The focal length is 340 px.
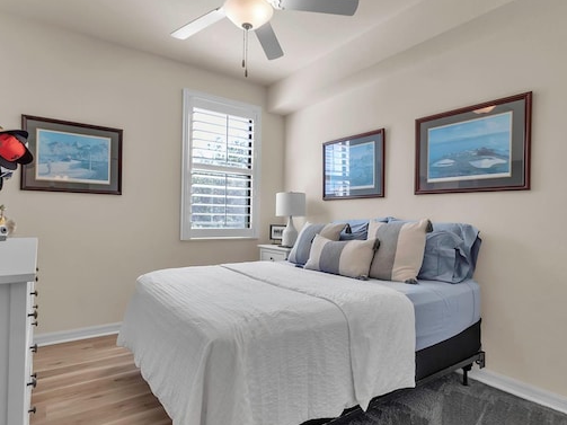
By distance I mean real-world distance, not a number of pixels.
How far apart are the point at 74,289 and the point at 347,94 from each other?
3196 millimetres

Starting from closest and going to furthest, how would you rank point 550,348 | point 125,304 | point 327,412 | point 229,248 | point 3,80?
1. point 327,412
2. point 550,348
3. point 3,80
4. point 125,304
5. point 229,248

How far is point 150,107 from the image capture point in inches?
131

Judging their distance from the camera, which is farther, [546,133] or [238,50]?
[238,50]

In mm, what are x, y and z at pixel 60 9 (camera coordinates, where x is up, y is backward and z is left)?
(1596, -2595, 1761)

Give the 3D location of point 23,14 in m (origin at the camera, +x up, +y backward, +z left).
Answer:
(1.60, -2.64, 2.11)

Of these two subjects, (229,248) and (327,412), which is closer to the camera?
(327,412)

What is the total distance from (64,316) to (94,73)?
2.18 m

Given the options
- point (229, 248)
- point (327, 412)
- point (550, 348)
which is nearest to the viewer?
point (327, 412)

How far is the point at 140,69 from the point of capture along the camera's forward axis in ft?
10.7

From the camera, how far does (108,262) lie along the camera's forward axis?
10.1 ft

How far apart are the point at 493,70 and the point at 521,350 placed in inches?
74.1

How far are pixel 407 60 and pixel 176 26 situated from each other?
1930 mm

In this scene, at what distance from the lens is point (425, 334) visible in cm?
195

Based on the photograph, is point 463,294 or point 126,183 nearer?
point 463,294

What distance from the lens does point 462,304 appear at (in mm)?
2198

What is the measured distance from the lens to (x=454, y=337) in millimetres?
2163

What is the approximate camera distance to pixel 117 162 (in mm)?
3125

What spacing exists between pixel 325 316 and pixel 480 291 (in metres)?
1.50

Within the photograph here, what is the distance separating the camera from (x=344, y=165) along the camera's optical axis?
11.7 ft

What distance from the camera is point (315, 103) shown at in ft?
12.8

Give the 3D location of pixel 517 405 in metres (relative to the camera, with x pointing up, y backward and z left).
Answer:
(-1.15, -2.10, -1.39)

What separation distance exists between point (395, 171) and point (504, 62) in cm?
107
